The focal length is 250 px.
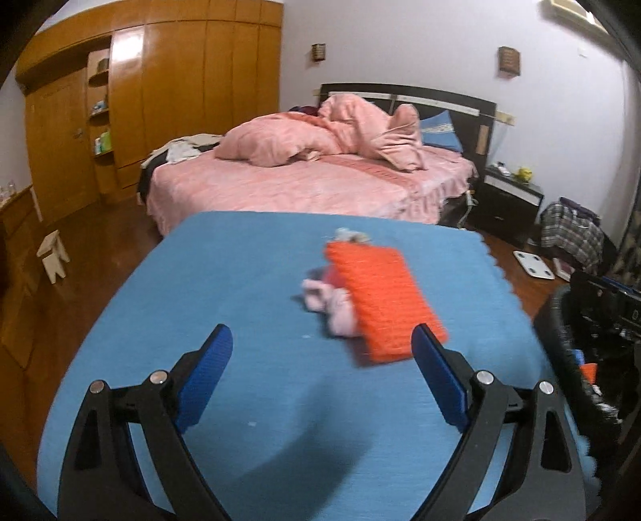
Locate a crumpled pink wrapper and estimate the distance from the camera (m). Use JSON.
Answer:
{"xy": [329, 301], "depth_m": 0.239}

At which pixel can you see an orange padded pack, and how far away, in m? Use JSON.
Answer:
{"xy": [384, 296], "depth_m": 0.222}

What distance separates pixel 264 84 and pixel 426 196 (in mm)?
3064

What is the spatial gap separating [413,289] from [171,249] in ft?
1.196

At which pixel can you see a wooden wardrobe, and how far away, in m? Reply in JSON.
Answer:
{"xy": [160, 100], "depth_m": 1.830}

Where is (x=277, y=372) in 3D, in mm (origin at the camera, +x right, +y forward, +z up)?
(-40, 199, -96)

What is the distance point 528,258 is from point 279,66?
3.744 metres

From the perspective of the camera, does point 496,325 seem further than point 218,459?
Yes

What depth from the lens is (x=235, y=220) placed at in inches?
17.18

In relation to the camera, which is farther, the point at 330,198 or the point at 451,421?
the point at 330,198

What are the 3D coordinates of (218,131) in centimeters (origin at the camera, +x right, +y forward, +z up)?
(-132.6, 261.5, 168.7)

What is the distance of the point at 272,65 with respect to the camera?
8.493ft

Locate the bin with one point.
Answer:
(592, 360)

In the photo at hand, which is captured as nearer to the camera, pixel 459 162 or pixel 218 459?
pixel 218 459

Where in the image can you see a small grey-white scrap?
(353,236)

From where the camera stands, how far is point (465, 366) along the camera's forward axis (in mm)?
73

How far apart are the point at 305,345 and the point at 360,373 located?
59mm

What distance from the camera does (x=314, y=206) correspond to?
0.621 meters

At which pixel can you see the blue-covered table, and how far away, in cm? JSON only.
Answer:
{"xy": [224, 289], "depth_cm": 28.5}

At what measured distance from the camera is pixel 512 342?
0.222 m

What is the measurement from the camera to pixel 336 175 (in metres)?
0.861

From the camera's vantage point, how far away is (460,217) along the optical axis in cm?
152.9

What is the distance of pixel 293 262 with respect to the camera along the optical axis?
33.5 cm
